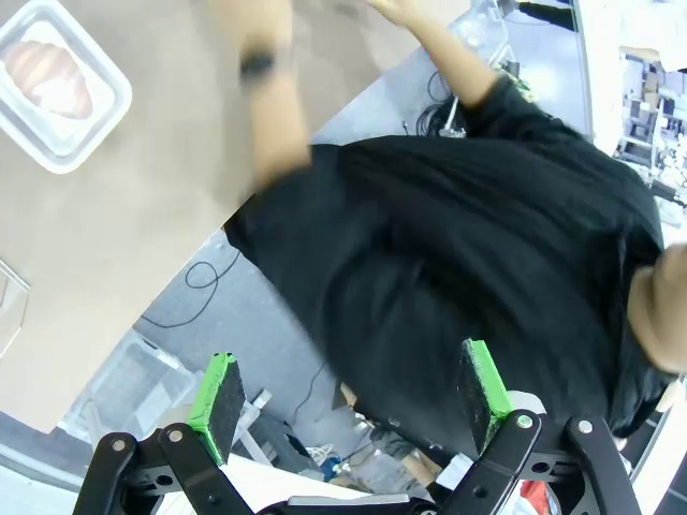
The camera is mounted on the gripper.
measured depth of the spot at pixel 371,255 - 17.2 inches.
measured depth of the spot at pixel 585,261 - 15.0 inches.
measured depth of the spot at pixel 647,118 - 137.2 inches.
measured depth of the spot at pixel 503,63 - 76.9 inches.
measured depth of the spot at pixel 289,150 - 17.4 inches.
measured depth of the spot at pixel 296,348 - 79.8 inches.
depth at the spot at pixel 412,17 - 19.9 inches.
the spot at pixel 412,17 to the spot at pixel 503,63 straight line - 73.0 inches.
